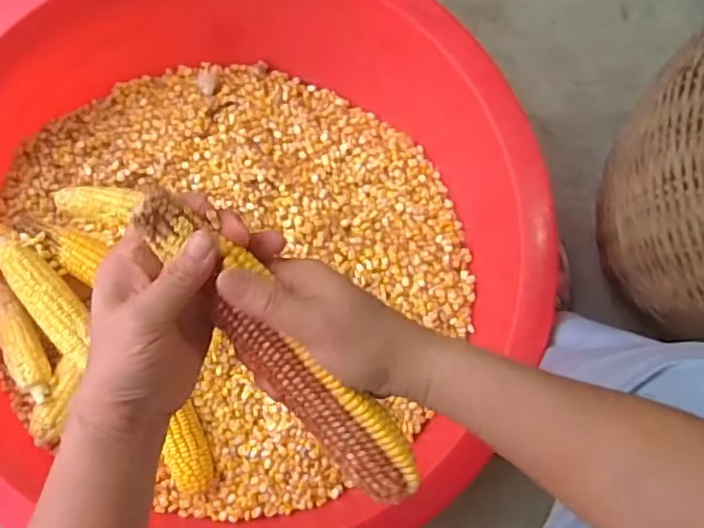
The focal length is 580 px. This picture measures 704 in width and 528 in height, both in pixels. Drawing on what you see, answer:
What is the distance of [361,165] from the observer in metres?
0.766

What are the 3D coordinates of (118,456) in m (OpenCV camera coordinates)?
(-0.122, 0.101, 0.280)

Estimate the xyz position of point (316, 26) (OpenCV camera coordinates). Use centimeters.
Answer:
(-4.9, -28.3, 74.1)

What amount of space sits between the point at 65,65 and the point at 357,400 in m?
0.599

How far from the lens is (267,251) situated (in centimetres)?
32.0

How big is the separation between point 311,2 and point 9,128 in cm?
38.9

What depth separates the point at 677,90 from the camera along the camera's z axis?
0.634 meters

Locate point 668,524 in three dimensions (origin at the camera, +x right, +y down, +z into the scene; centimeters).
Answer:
(14.6, 12.4, 28.9)

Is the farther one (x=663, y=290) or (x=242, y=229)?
(x=663, y=290)

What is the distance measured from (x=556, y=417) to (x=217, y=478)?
0.435 meters

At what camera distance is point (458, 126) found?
71.3cm

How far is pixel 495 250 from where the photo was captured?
0.701 m

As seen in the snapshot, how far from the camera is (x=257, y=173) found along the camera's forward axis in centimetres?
72.9

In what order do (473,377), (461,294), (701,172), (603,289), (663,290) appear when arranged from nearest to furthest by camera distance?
(473,377), (701,172), (663,290), (461,294), (603,289)

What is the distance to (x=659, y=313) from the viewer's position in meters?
0.686

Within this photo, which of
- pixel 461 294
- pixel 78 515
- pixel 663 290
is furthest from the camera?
pixel 461 294

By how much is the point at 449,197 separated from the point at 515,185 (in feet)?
0.363

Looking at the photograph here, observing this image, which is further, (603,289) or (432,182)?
(603,289)

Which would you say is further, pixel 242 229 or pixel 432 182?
pixel 432 182

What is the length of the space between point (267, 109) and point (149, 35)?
0.565ft

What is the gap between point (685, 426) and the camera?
0.311 metres

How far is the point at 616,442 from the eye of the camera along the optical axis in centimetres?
29.8

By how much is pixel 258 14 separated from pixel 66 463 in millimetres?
622
